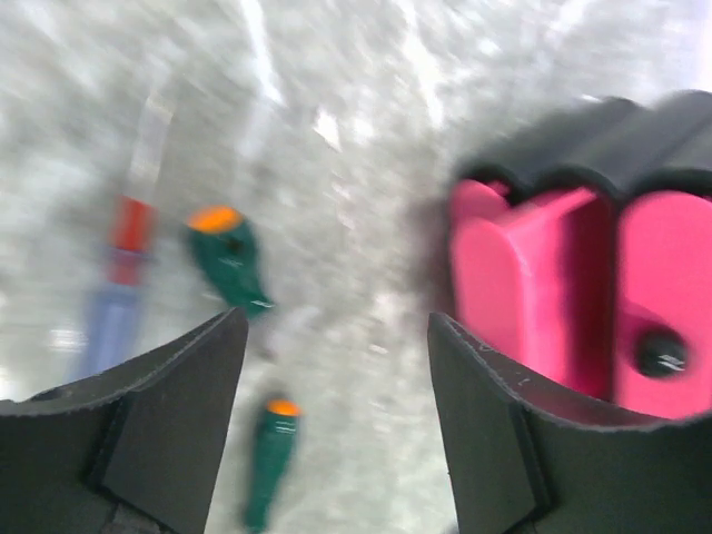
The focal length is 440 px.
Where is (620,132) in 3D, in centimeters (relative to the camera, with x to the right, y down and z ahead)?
(17.8, -9.2, 28.8)

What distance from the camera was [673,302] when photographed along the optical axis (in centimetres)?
23.3

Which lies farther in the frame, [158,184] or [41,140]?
[158,184]

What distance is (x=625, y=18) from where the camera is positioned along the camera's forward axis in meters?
0.439

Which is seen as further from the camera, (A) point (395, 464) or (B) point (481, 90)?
(A) point (395, 464)

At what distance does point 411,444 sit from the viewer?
37.3 centimetres

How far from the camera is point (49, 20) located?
17.1 cm

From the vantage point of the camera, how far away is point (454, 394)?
4.38 inches

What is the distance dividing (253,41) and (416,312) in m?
0.216

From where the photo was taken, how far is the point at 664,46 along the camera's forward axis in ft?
1.663

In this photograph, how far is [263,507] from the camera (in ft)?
0.871

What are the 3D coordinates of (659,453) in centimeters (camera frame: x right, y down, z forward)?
(3.0, 1.8, 4.2)

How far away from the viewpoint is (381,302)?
314mm

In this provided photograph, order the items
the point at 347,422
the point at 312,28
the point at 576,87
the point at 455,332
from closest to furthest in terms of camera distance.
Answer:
the point at 455,332 < the point at 312,28 < the point at 347,422 < the point at 576,87

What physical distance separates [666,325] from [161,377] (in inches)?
10.41

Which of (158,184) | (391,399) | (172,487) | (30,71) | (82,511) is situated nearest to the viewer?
(82,511)

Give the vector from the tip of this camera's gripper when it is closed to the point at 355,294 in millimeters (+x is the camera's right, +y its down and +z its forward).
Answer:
(7, -1, 148)

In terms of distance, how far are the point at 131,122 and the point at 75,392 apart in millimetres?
156

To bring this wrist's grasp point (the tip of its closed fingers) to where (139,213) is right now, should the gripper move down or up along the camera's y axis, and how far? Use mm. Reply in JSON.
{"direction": "up", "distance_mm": 43}

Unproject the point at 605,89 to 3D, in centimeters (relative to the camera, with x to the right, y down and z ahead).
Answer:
(26.0, -18.6, 44.5)

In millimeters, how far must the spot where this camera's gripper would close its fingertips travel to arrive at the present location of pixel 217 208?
113

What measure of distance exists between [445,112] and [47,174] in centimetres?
24.6

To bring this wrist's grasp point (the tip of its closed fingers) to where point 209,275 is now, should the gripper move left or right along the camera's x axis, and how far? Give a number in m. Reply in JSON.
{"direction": "left", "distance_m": 0.064}

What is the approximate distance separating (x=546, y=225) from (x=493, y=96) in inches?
4.92

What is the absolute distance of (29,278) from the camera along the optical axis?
184mm

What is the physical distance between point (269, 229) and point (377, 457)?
0.213 meters

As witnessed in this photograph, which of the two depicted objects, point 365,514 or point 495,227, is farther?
point 365,514
